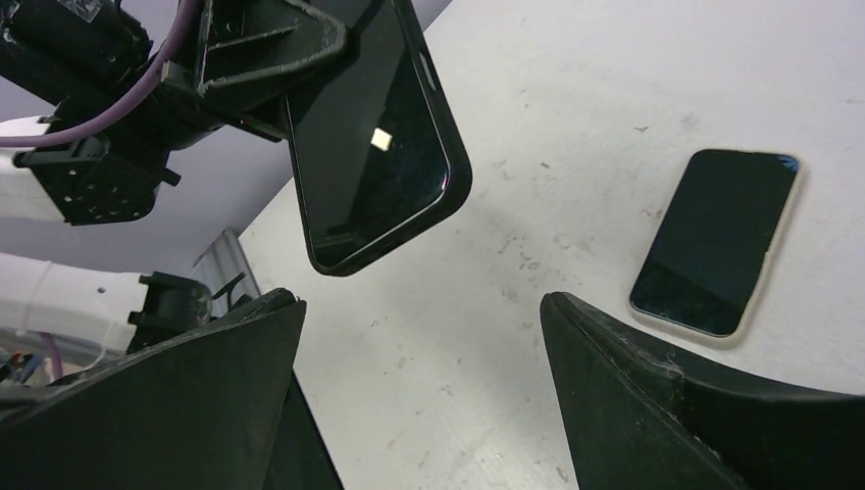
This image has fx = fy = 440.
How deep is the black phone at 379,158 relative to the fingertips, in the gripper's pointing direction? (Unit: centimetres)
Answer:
4.4cm
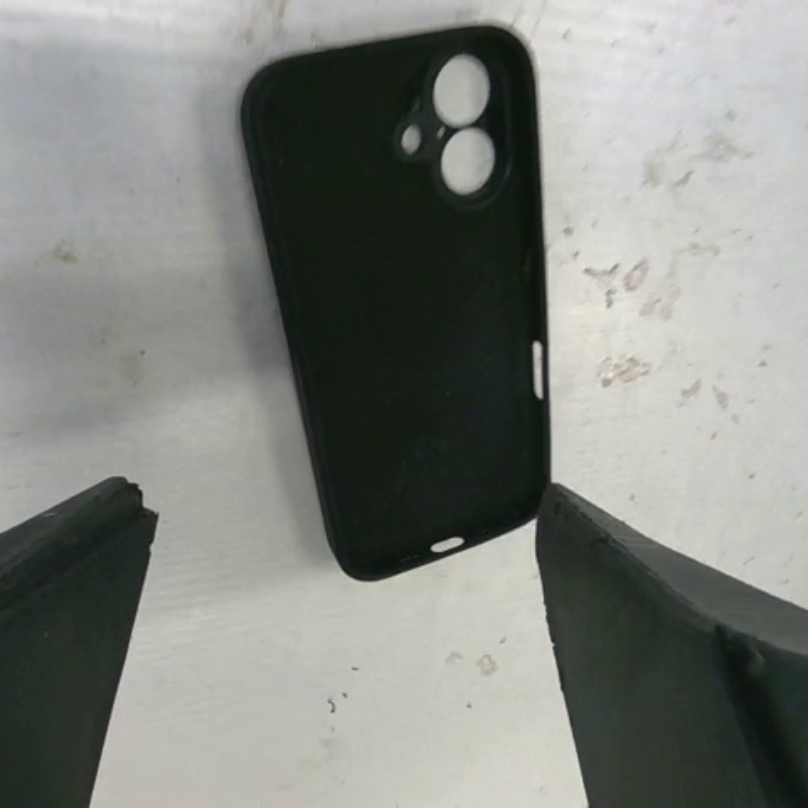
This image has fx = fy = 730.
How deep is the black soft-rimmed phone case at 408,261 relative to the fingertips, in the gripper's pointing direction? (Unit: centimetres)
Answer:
7.7cm
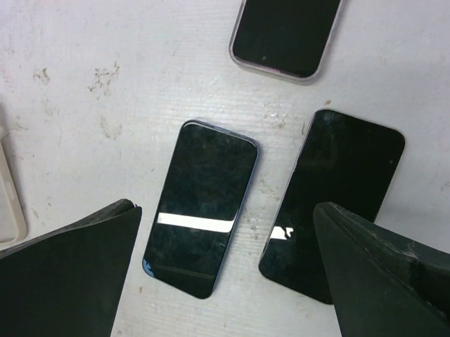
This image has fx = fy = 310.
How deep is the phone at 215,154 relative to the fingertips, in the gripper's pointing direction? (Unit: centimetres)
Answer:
9.0cm
